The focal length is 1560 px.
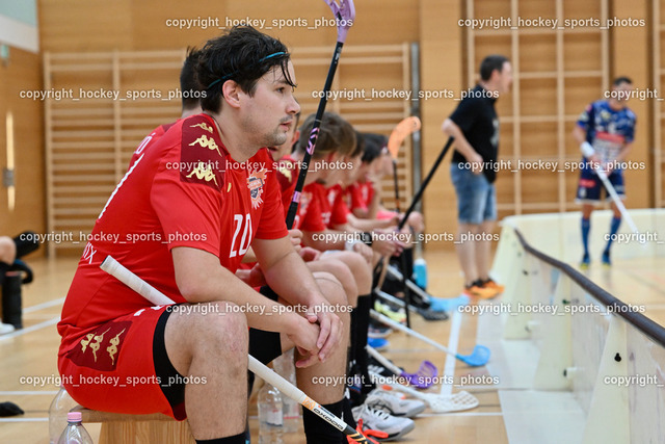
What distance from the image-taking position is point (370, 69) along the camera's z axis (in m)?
19.5

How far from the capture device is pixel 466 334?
8937mm

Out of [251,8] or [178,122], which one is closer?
[178,122]

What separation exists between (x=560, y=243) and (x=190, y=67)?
11052 mm

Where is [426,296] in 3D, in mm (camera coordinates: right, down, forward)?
(652, 519, 10797)

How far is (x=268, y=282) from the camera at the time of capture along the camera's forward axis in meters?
4.19

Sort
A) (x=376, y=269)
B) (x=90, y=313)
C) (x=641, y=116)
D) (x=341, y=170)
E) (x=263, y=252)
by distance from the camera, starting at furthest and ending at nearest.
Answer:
(x=641, y=116), (x=376, y=269), (x=341, y=170), (x=263, y=252), (x=90, y=313)

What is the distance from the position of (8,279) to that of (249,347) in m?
5.98

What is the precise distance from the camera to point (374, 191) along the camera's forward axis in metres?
10.8

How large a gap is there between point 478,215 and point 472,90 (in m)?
0.95

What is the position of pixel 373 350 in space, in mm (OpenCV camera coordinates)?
(171, 536, 6477)

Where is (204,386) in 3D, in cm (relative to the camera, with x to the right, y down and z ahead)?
(-24, 31, 294)

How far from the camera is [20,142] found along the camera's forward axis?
62.4 feet

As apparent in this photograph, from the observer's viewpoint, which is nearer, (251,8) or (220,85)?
(220,85)

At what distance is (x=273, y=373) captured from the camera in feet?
11.3

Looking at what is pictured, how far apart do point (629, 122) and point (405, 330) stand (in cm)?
786

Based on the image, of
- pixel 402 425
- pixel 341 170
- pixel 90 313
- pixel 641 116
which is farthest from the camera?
pixel 641 116

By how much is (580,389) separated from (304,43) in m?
14.1

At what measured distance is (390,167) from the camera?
11.7 metres

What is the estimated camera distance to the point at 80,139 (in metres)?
20.1

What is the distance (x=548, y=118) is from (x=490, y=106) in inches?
299

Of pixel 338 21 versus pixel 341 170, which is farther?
pixel 341 170

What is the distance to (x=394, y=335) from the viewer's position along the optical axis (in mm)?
9164
